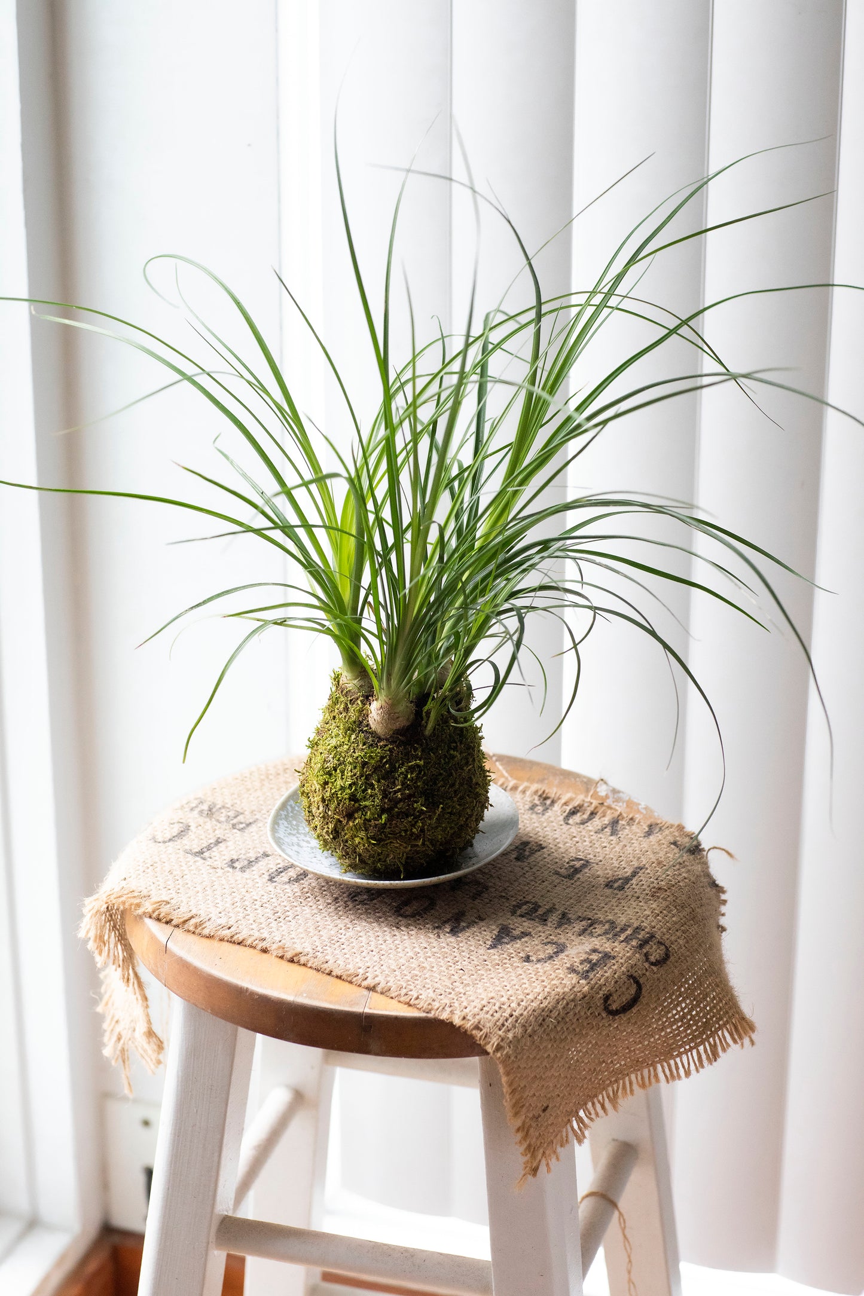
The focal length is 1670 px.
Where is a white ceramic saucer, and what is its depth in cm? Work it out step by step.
Position in the image: (329, 866)
Edges: (272, 845), (513, 837)
Size in pixels = sqrt((513 - 272)^2 + (845 - 837)^2) = 241 px
Real size: about 13.7 cm
Distance = focal length * real size / size in pixels = 1670 * 13.7 / 241 = 94.9 cm
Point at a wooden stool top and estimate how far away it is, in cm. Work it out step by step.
Position in the image: (308, 990)
Edges: (176, 994), (588, 792)
Size in pixels = sqrt((588 - 176)^2 + (994 - 792)^2) = 459 px
Real size: about 22.7 cm
Distance = focal length * real size / size in pixels = 1670 * 22.7 / 459 = 82.6 cm
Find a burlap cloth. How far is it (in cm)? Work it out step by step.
Position in the image: (465, 945)
Edges: (107, 883), (729, 986)
Size in pixels = sqrt((729 - 107)^2 + (986 - 883)^2) = 630 px
Real size: about 33.5 cm
Distance = focal length * real size / size in pixels = 1670 * 33.5 / 630 = 88.8 cm
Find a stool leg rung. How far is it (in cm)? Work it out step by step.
Position in the image: (604, 1204)
Edges: (582, 1270), (623, 1142)
Size in pixels = sqrt((623 - 582)^2 + (1270 - 1142)^2) = 134 px
Real size: about 8.2 cm
Distance = focal length * real size / size in pixels = 1670 * 8.2 / 134 = 102.2 cm
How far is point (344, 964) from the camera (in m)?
0.839
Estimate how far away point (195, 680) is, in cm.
131.5
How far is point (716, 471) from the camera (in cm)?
116.3
